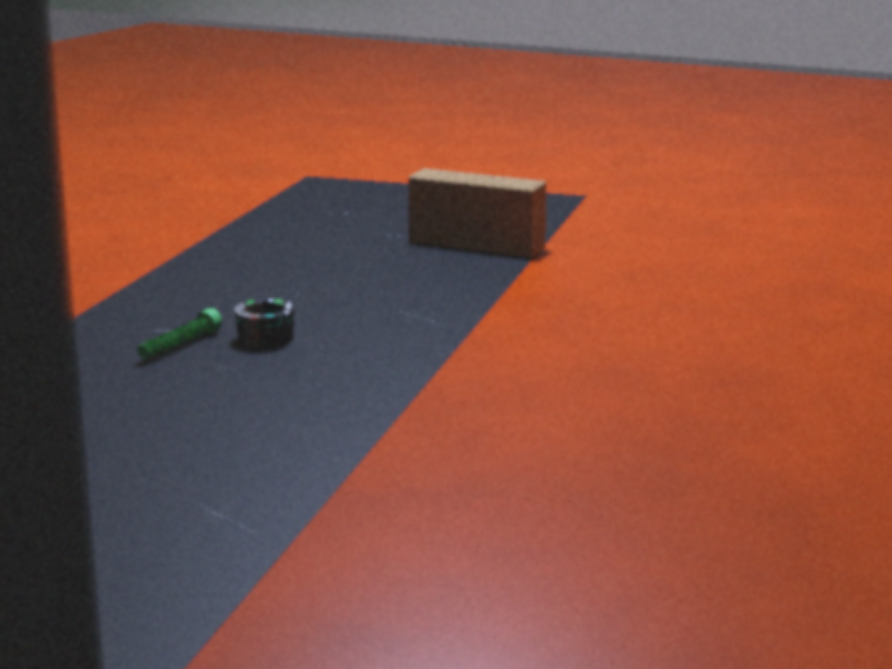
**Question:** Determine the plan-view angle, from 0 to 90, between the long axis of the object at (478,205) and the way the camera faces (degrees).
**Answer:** 65

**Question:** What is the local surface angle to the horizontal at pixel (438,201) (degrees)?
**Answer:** 90

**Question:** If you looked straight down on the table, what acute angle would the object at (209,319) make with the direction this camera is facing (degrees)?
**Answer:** 30

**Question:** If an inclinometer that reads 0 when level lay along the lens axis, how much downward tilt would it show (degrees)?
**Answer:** 20

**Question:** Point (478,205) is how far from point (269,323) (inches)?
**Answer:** 7.9

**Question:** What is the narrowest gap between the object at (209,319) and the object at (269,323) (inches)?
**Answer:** 0.4

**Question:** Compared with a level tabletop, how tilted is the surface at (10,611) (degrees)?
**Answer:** 90

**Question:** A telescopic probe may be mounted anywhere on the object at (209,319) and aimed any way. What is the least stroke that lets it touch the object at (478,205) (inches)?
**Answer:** 7.4

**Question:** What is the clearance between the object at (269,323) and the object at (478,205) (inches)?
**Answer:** 6.8

